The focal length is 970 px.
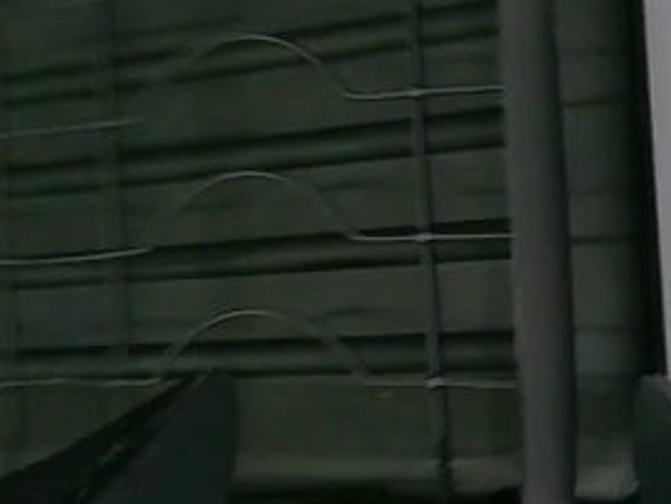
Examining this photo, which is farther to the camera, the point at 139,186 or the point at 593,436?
the point at 139,186

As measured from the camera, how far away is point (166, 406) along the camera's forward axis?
12.6 cm

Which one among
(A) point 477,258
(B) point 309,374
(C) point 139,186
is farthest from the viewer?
(C) point 139,186

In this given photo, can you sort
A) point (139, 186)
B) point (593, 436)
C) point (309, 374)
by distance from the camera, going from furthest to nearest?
point (139, 186) > point (309, 374) > point (593, 436)

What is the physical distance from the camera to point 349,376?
0.274m

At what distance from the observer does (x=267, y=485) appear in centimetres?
28.2

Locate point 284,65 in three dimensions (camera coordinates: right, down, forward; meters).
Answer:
(-0.014, -0.054, 0.285)

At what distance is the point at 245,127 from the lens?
290mm

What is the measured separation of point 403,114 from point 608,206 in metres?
0.065

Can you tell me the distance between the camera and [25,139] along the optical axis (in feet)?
1.060

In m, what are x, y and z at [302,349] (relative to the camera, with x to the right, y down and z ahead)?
(-0.009, 0.028, 0.280)

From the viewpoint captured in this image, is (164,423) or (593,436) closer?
(164,423)

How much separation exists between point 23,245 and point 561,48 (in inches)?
7.18

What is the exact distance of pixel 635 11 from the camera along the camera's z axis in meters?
0.233

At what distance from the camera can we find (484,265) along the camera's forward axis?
257 millimetres

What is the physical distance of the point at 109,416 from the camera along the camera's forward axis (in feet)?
1.007

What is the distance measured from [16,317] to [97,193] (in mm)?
49

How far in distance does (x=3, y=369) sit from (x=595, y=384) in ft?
0.629

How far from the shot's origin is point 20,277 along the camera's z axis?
1.059 ft

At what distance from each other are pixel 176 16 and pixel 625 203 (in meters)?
0.148

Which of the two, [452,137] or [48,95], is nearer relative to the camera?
[452,137]

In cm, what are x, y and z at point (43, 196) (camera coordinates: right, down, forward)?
(-9.1, -1.7, 32.0)

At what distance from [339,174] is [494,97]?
0.162ft
